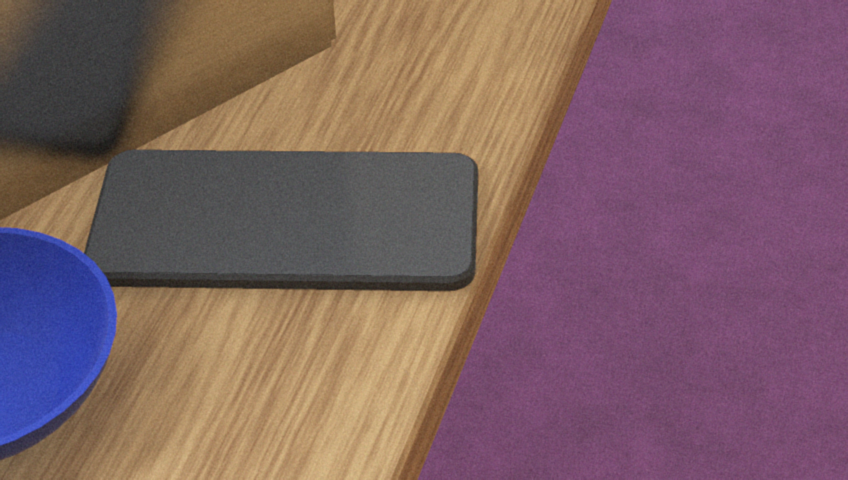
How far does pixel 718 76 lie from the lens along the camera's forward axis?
1.961 metres

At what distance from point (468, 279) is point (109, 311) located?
0.142 m

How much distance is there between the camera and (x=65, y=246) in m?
0.622

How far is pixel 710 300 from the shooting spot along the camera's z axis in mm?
1702

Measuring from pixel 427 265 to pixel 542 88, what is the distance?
0.129 metres

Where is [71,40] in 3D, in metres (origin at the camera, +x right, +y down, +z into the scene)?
(-0.142, -0.081, 0.656)

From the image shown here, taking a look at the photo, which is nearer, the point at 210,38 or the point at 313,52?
the point at 210,38

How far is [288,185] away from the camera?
682mm

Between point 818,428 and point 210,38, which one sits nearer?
point 210,38

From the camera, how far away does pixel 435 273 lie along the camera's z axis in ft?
2.112

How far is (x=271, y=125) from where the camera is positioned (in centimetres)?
72.2

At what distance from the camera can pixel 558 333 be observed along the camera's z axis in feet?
5.497

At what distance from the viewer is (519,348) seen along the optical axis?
1662 millimetres

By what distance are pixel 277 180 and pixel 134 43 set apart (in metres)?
0.083

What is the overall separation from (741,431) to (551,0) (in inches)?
34.95

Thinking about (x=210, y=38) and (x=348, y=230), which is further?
(x=210, y=38)

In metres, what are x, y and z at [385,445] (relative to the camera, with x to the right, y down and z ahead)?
(-0.014, 0.075, 0.594)

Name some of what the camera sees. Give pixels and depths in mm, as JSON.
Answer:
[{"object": "phone", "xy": [287, 220], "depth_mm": 667}]
